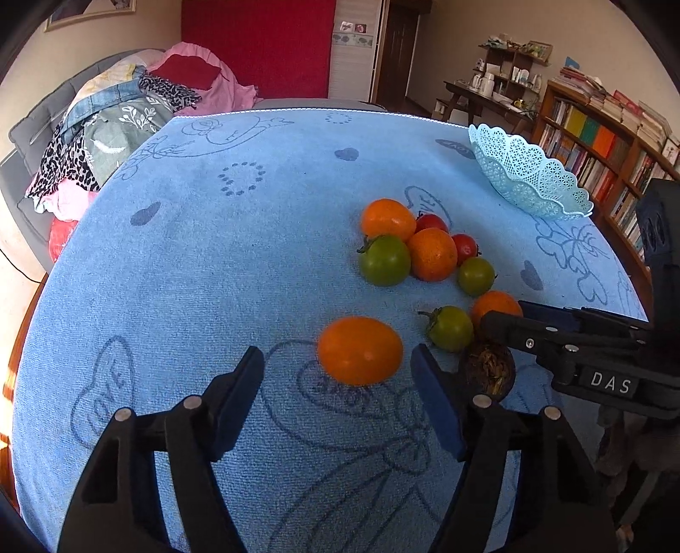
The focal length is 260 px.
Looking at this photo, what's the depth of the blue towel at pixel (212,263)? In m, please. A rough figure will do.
0.17 meters.
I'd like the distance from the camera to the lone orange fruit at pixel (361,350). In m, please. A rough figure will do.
0.12 meters.
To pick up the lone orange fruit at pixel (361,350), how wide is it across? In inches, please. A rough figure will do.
2 inches.
